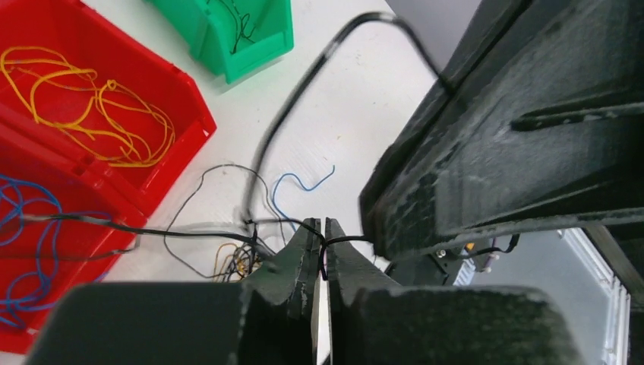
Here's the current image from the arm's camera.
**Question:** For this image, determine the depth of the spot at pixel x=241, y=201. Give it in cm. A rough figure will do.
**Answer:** Approximately 38 cm.

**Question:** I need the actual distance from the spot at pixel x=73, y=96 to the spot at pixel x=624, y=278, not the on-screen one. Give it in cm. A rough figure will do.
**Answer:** Approximately 113 cm.

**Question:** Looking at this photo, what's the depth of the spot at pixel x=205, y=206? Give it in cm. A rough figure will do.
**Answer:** Approximately 36 cm.

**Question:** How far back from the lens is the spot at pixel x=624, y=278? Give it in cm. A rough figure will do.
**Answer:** Approximately 80 cm.

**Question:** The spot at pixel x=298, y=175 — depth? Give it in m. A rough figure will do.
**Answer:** Approximately 0.43 m.

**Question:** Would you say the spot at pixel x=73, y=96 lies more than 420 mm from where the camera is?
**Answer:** No.

